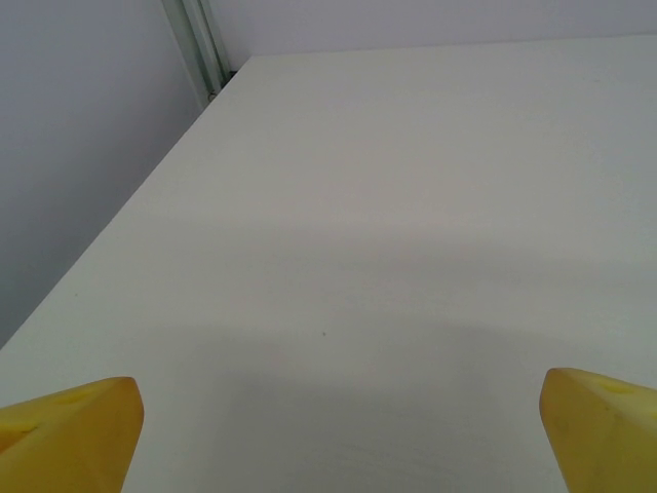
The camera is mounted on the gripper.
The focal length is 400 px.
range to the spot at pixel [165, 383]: 18.8 cm
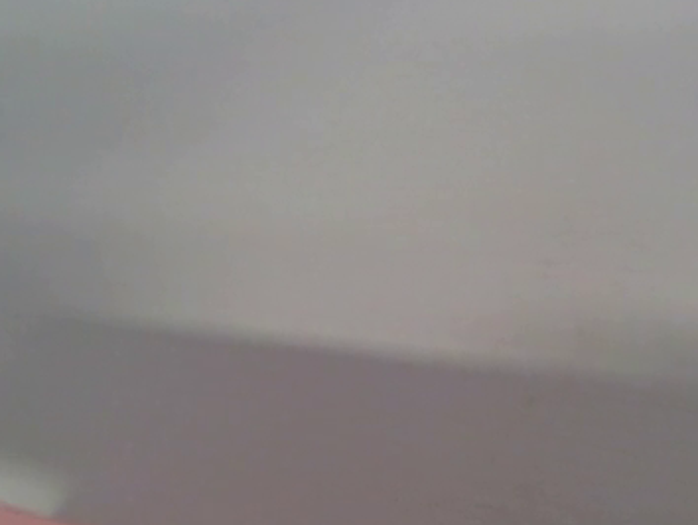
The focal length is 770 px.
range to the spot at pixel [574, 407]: 18.4 cm
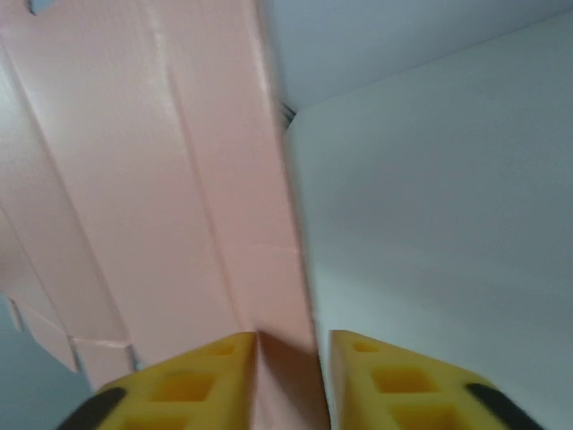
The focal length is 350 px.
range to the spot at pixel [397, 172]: 44.4 cm
